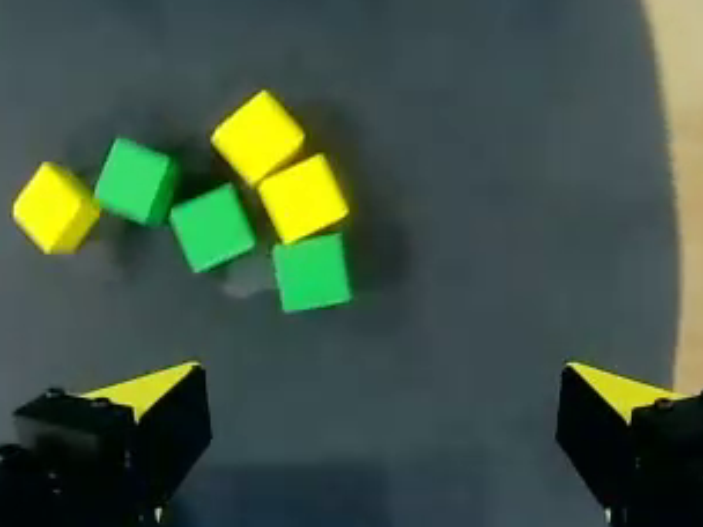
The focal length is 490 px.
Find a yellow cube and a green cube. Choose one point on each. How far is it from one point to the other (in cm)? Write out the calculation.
Yellow cube: pixel (260, 137), depth ≈ 20.6 cm
Green cube: pixel (213, 229), depth ≈ 19.9 cm
Gap across the image ≈ 4.4 cm
Depth gap = 20.6 − 19.9 = 0.7 cm
Distance = √(gap across the image² + depth gap²) = √(4.4² + 0.7²) = 4.5 cm
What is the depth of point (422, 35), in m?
0.255
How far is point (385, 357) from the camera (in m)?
0.235
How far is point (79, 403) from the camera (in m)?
0.063
